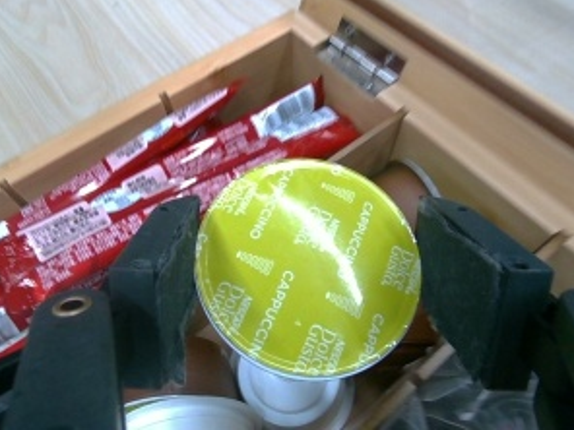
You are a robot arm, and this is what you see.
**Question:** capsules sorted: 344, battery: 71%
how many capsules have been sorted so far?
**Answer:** 344 capsules

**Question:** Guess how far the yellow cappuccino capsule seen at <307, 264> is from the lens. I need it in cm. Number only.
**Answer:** 8.2

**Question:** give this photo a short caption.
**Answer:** a gripper holds a coffee capsule above a divided wooden box.

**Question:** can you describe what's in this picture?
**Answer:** a gripper is holding a yellow-green cappuccino capsule over a wooden box with compartments that hold red packets and other capsules.

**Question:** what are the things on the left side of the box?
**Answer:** shiny red packets

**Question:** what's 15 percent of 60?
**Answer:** 15 percent of 60 is 9.

